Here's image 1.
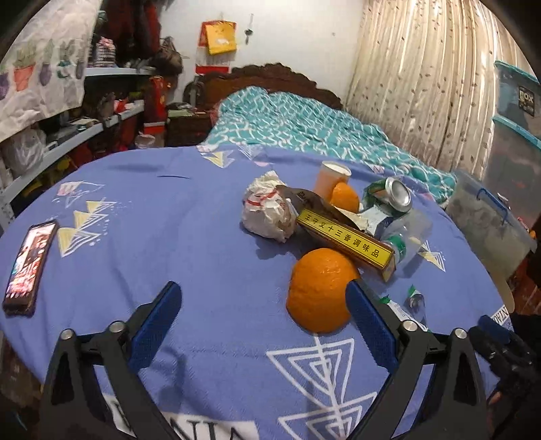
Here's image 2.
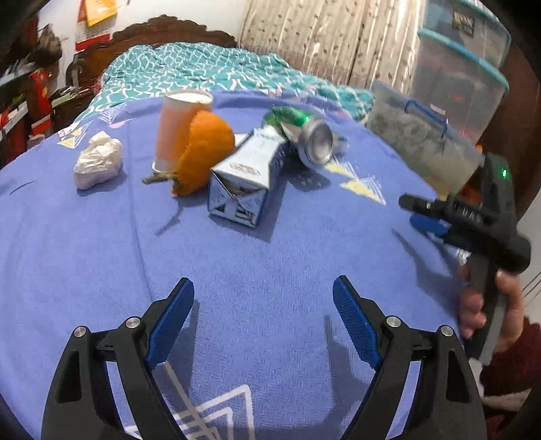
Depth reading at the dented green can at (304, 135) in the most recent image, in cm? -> Estimated at 20.4 centimetres.
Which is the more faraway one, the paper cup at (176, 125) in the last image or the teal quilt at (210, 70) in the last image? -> Farther: the teal quilt
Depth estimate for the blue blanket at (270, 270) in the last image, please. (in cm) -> Looks like 15.8 centimetres.
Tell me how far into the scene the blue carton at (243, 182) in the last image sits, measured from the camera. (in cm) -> Maybe 15.2 centimetres.
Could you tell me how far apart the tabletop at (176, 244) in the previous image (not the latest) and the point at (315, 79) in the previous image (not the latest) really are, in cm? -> Roughly 241.8 centimetres in a straight line.
